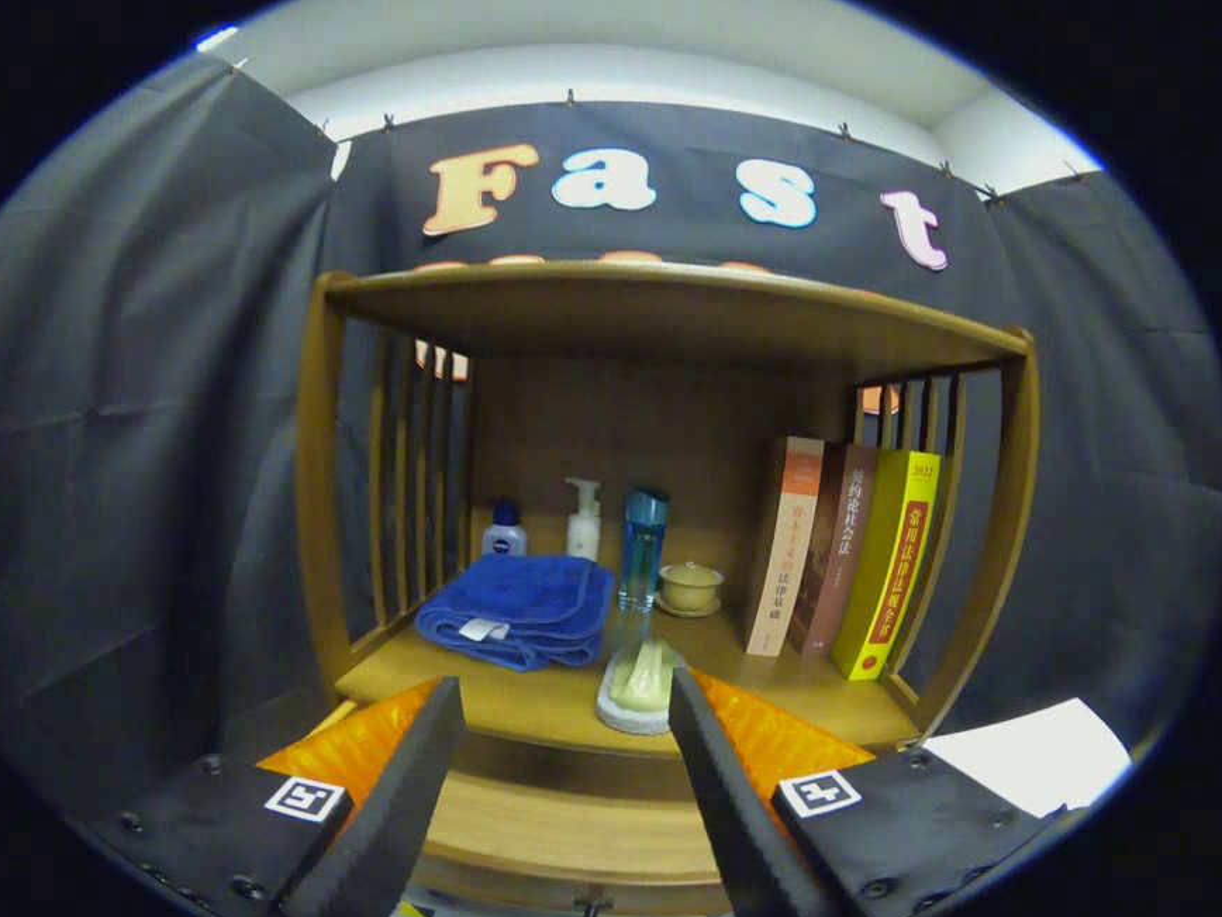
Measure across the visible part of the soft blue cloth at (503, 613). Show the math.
Real size ≈ 21.8 cm
Edges: (418, 613), (606, 613)
Size in pixels = 606 − 418 = 188 px
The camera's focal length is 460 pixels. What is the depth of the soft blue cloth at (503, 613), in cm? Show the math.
Depth = focal length × real size ÷ size in pixels = 460 × 21.8 ÷ 188 = 53.3 cm
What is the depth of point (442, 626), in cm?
49.5
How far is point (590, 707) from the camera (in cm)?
40.7
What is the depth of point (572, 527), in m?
0.699
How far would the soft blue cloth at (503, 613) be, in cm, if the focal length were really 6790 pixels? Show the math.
Depth = focal length × real size ÷ size in pixels = 6790 × 21.8 ÷ 188 = 787.4 cm
